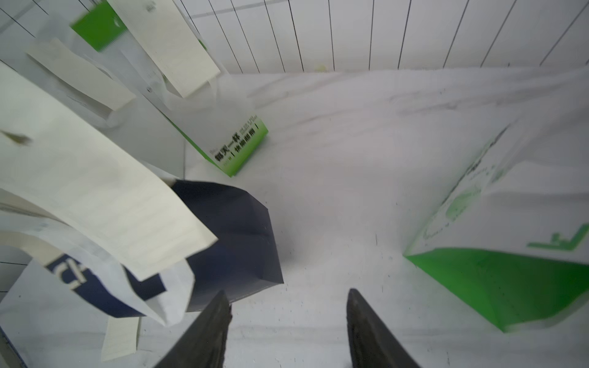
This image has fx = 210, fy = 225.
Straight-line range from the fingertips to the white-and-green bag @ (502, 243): 0.138 meters.
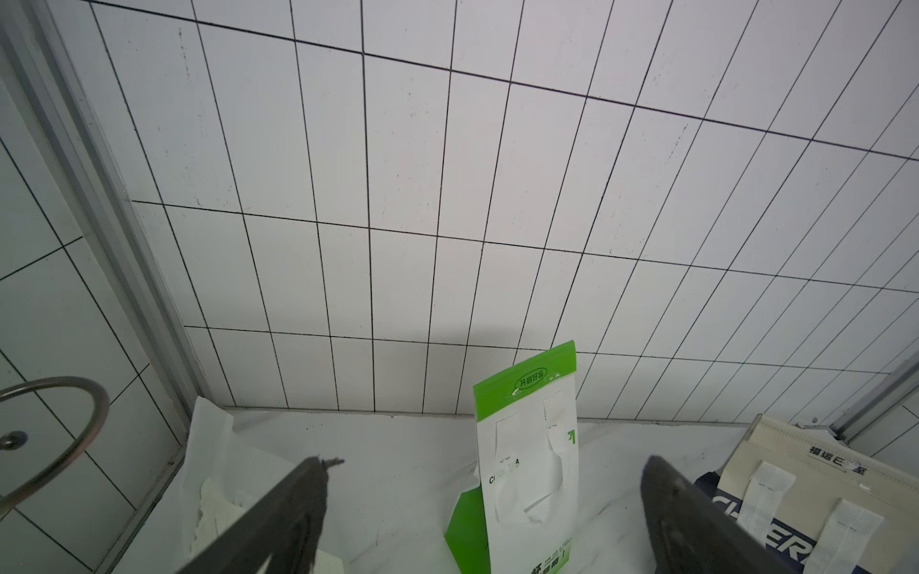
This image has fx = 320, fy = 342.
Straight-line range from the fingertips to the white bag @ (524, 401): 0.204 meters.
